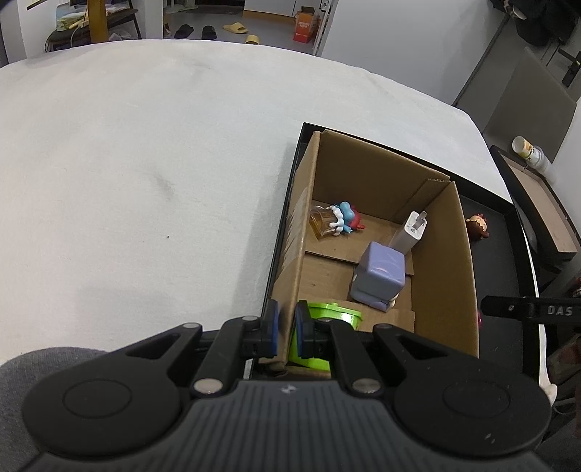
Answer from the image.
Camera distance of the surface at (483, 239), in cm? Roughly 33.5 cm from the viewpoint.
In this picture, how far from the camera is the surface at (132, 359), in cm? It's 6.2 cm away.
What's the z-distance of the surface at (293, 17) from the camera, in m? The camera is 1.810 m from the surface at (293, 17).
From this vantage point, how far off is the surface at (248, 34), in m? It's roughly 1.567 m from the lens.
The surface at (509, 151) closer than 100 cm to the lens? Yes.
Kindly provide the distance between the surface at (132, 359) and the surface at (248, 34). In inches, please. Estimated: 86.6 in.
